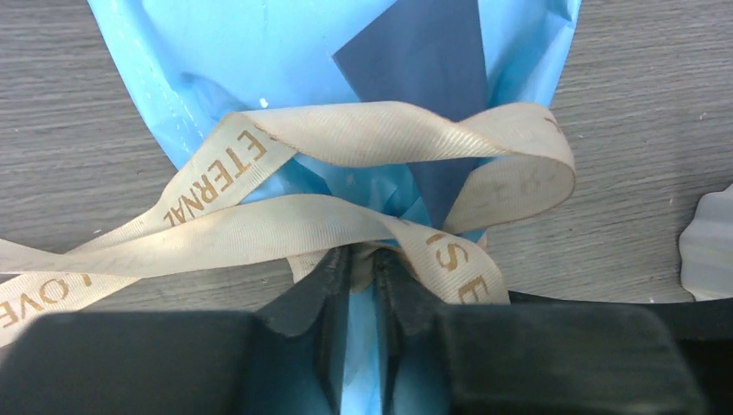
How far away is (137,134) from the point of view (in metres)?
0.159

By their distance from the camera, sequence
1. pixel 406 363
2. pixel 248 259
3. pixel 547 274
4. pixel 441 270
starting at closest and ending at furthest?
pixel 406 363
pixel 441 270
pixel 248 259
pixel 547 274

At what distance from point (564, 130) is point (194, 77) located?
176 millimetres

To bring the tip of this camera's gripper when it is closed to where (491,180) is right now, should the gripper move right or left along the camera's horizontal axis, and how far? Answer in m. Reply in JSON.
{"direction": "right", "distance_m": 0.042}

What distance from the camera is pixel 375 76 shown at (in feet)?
0.512

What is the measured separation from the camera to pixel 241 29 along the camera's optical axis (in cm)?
15.7

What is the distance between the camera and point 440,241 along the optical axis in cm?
10.7

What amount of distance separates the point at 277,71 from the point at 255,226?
0.069 m

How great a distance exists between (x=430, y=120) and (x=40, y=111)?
6.34 inches

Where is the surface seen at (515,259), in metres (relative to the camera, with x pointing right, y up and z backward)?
(0.076, -0.025, -0.190)

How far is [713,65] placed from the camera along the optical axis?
0.196 metres

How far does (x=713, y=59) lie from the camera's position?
0.195 meters

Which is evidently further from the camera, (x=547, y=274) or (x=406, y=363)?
(x=547, y=274)

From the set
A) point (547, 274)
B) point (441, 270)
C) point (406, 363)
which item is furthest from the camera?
point (547, 274)

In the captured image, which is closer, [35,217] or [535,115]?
[535,115]

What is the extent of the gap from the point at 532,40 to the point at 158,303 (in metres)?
0.194

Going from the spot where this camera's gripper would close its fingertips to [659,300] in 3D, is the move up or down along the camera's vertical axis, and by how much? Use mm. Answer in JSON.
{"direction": "down", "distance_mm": 32}

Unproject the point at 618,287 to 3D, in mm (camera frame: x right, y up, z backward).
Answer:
(137, -42, -200)

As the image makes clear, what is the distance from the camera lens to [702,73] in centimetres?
19.5

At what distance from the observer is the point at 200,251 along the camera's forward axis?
0.151 metres

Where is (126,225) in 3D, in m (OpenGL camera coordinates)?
(-0.104, -0.007, -0.161)

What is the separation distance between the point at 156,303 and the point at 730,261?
0.270m

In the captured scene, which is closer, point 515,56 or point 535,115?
point 535,115

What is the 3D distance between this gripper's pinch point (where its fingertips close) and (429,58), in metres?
0.085

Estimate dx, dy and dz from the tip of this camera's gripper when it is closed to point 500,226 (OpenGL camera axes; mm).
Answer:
(70, 10, -37)

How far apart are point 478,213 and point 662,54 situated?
0.515 ft

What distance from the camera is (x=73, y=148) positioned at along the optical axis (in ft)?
0.511
